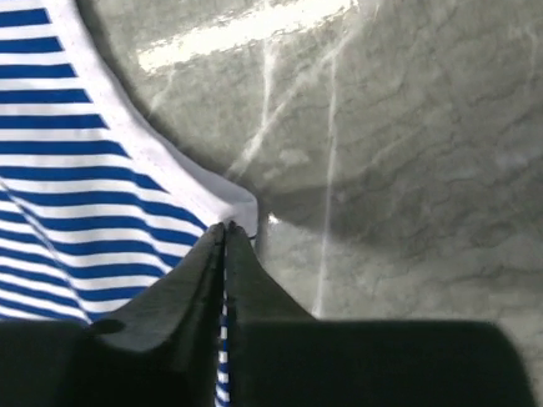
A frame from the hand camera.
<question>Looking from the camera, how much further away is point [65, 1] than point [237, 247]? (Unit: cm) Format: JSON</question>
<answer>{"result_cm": 3.0}</answer>
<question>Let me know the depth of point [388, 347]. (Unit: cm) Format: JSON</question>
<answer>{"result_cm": 3.4}</answer>
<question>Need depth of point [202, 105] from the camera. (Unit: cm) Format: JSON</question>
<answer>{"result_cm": 15.3}</answer>
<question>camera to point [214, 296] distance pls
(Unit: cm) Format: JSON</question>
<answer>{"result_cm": 9.2}</answer>
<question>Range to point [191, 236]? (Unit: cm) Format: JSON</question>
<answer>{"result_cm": 16.7}</answer>
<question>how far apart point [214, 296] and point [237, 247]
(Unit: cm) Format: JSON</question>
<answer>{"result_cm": 3.1}</answer>
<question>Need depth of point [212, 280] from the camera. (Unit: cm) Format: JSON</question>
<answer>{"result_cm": 10.3}</answer>
